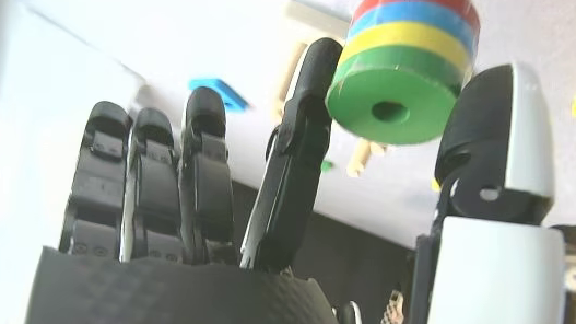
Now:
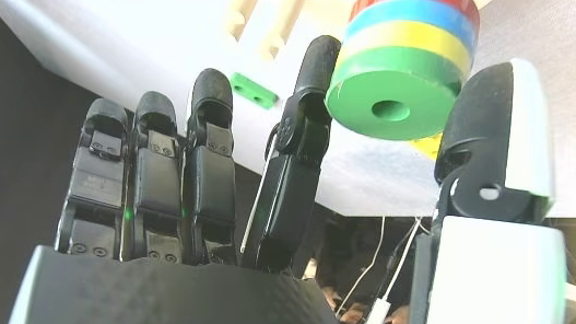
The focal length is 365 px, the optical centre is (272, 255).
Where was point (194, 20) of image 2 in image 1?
[267, 123]
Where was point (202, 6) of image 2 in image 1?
[272, 116]
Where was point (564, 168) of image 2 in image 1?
[570, 204]
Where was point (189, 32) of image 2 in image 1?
[265, 130]
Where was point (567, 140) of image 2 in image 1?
[558, 184]
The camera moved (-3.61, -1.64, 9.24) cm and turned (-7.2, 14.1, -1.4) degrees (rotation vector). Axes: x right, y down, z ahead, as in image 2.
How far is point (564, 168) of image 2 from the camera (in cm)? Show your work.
Match in image 1: (570, 204)
Lens distortion: too large to triangulate
Depth ≈ 25.8 cm
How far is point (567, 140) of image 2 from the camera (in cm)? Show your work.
Match in image 1: (558, 184)
Lens distortion: too large to triangulate
Depth ≈ 22.7 cm
